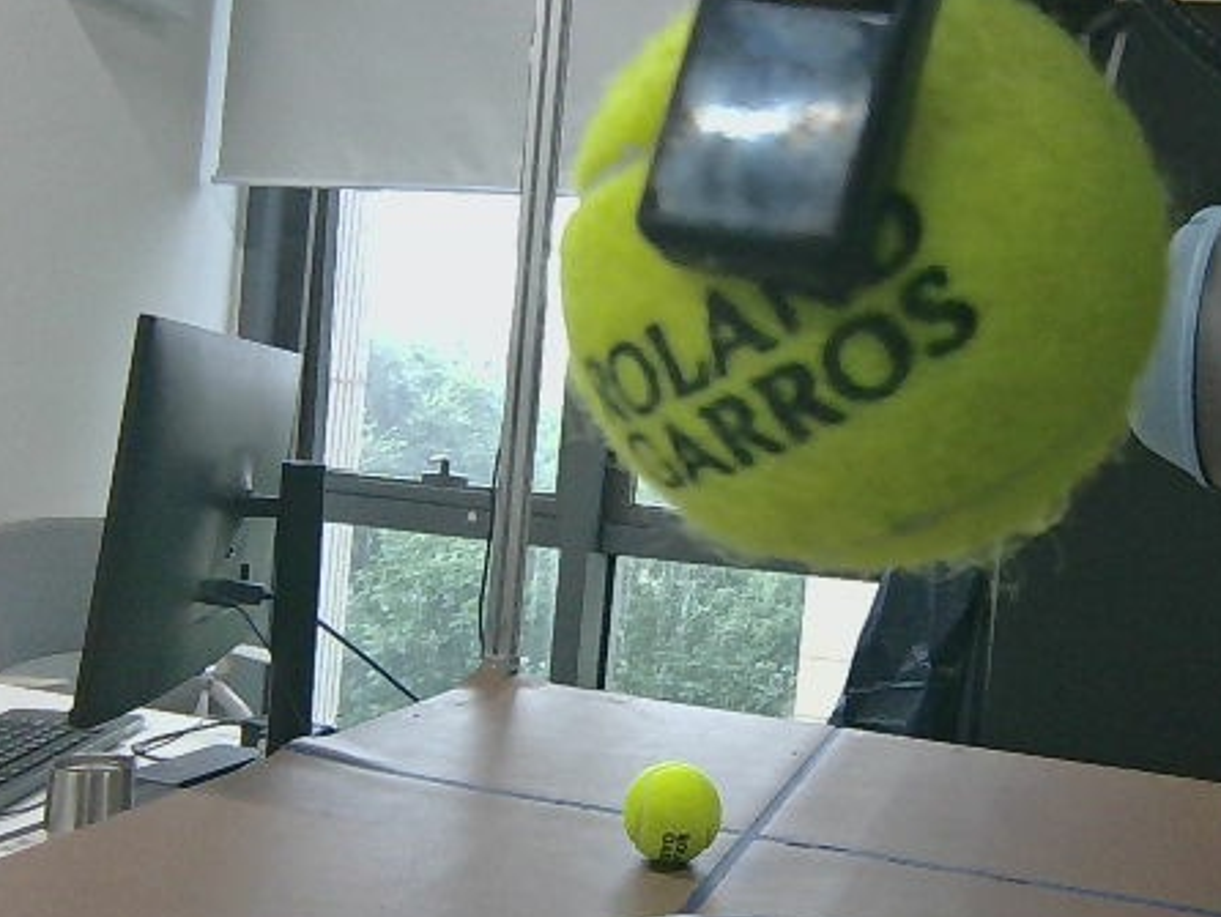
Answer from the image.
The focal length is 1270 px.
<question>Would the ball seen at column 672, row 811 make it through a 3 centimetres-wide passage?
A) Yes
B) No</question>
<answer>B) No</answer>
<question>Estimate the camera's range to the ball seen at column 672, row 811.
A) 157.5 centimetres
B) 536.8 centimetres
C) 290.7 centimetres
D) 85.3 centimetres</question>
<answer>D) 85.3 centimetres</answer>
